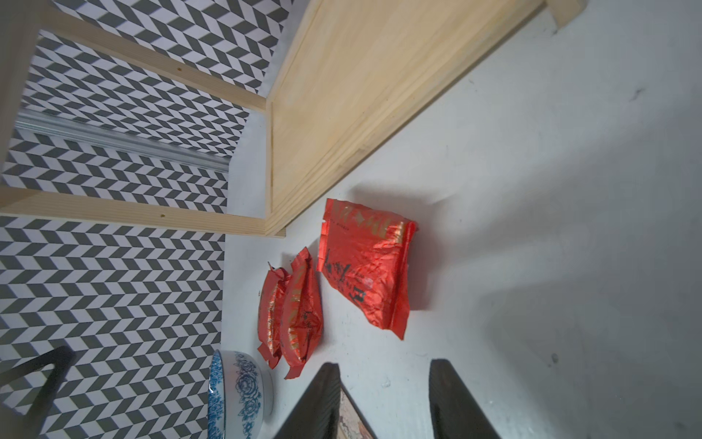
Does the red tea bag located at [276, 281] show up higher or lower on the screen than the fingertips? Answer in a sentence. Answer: The red tea bag located at [276, 281] is higher in the picture.
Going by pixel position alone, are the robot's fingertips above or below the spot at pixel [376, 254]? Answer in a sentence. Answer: The robot's fingertips appear below the spot at pixel [376, 254] in the picture.
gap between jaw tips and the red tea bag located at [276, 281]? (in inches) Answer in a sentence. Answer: The straight-line distance between the gripper tips and the red tea bag located at [276, 281] is 6.9 inches.
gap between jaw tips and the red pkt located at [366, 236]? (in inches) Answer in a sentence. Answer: The straight-line distance between the gripper tips and the red pkt located at [366, 236] is 2.3 inches.
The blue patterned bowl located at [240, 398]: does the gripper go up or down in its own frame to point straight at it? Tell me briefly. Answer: It's down in the gripper's frame.
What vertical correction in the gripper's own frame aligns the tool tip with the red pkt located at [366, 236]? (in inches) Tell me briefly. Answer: It's 1.0 inches up in the gripper's frame.
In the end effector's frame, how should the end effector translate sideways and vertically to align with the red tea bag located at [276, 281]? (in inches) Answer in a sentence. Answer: It's 3.6 inches to the left and 2.6 inches down in the gripper's frame.
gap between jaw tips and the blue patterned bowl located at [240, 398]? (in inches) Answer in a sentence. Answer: The straight-line distance between the gripper tips and the blue patterned bowl located at [240, 398] is 9.0 inches.
